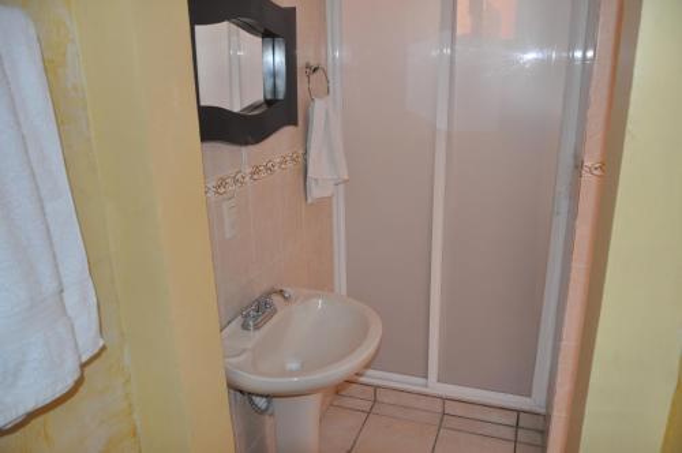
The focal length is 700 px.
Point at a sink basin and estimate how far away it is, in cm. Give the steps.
Location: (302, 345)
Edges: (225, 369), (379, 322)
Size in pixels = sqrt((379 - 225)^2 + (369 - 322)^2) = 161 px
Actual size ≈ 43.2 cm
Depth = focal length * actual size / size in pixels = 700 * 43.2 / 161 = 187.8 cm
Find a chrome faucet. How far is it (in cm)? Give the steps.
Location: (262, 309)
Edges: (242, 326), (288, 289)
Size in pixels = sqrt((288 - 242)^2 + (326 - 289)^2) = 59 px
Actual size ≈ 15.7 cm
Depth = focal length * actual size / size in pixels = 700 * 15.7 / 59 = 186.3 cm
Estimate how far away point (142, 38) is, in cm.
117.1
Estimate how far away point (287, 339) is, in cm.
191.5
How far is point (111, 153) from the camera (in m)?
1.222
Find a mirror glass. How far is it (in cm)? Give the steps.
Location: (231, 67)
Edges: (213, 23), (250, 112)
Size in pixels = sqrt((250 - 213)^2 + (112 - 23)^2) = 96 px
Actual size ≈ 24.5 cm
Depth = focal length * actual size / size in pixels = 700 * 24.5 / 96 = 178.6 cm
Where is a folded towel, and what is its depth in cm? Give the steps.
Location: (323, 152)
Edges: (323, 98), (323, 197)
Size in pixels = 197 - 98 = 99 px
Actual size ≈ 31.7 cm
Depth = focal length * actual size / size in pixels = 700 * 31.7 / 99 = 224.1 cm
